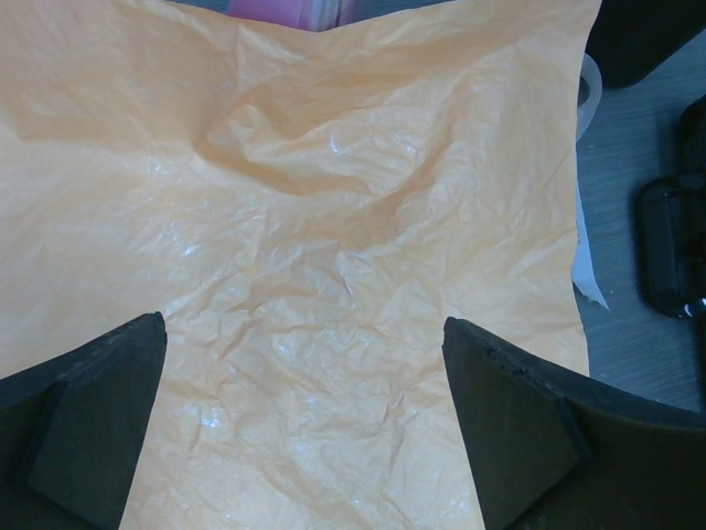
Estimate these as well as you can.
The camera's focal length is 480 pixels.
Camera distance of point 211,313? 14.0 inches
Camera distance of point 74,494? 3.5 inches
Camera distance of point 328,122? 14.3 inches
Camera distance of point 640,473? 2.6 inches
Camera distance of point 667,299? 18.3 inches
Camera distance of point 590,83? 19.9 inches
